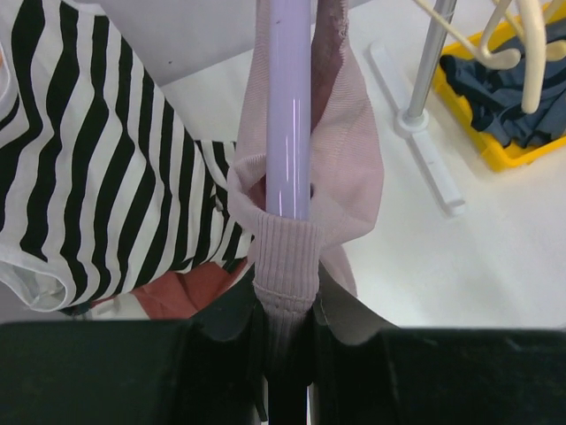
> Has the spot at (315, 310) got more than 10 centimetres of space between it and the camera?
A) No
B) Yes
A
> Depth of the spot at (111, 166) from the viewer?
A) 82.3 centimetres
B) 38.8 centimetres
C) 56.5 centimetres
B
> Taking 80 centimetres as the threshold, is the spot at (397, 216) beyond it from the camera?
A) Yes
B) No
B
> Is the spot at (202, 114) in excess of 100 centimetres from the lens?
A) No
B) Yes
A
